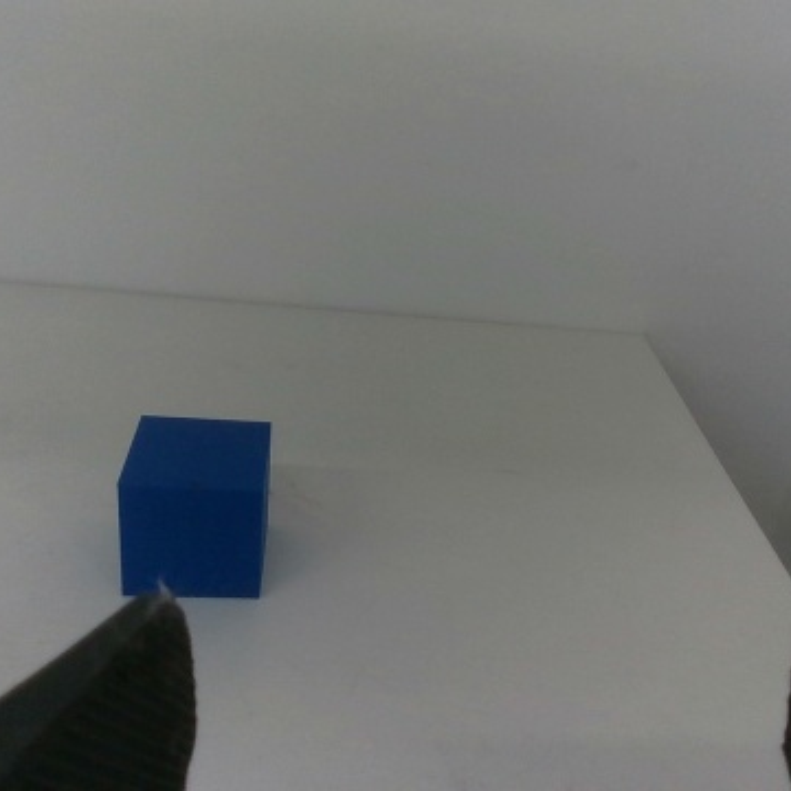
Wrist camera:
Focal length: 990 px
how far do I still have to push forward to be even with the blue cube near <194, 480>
In the pointing direction, the distance still to close between the jaws and the blue cube near <194, 480> is 22.9 centimeters.
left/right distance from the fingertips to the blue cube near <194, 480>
With respect to the gripper tips, the lateral displacement of the blue cube near <194, 480> is 9.8 centimeters to the left.
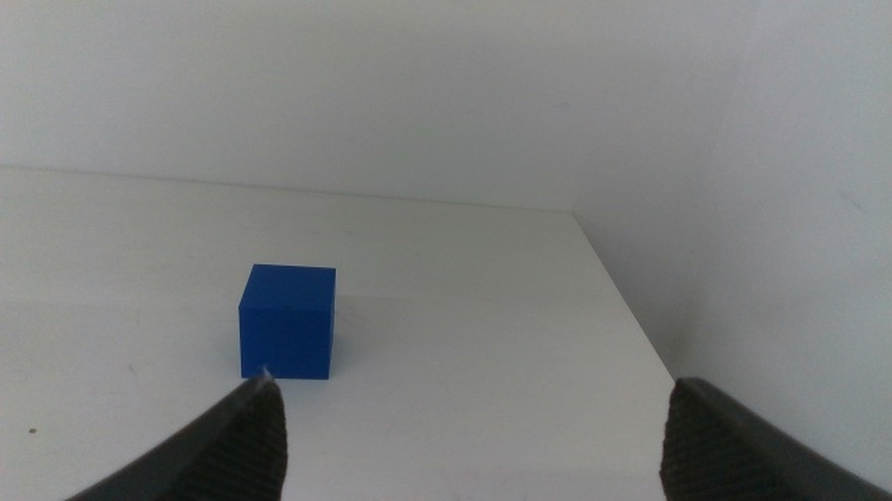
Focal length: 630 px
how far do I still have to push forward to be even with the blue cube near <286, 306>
In the pointing direction, the distance still to close between the jaws and the blue cube near <286, 306> is 22.8 centimeters.
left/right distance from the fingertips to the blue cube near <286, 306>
With respect to the gripper tips, the lateral displacement of the blue cube near <286, 306> is 9.8 centimeters to the left.
